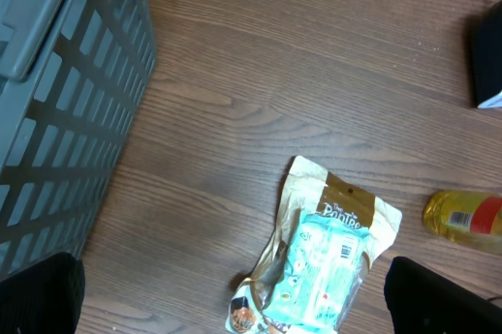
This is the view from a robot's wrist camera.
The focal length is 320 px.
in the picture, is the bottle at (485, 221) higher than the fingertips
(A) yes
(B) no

(A) yes

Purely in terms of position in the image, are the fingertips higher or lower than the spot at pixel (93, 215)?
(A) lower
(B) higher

(A) lower

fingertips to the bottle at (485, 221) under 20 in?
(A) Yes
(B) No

(A) Yes

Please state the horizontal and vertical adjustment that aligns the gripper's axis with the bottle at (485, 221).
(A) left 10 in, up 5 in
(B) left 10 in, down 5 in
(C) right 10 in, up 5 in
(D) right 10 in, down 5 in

(D) right 10 in, down 5 in

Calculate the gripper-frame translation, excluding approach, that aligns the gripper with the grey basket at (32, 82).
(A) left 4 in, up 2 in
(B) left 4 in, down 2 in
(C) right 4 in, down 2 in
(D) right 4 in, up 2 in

(A) left 4 in, up 2 in

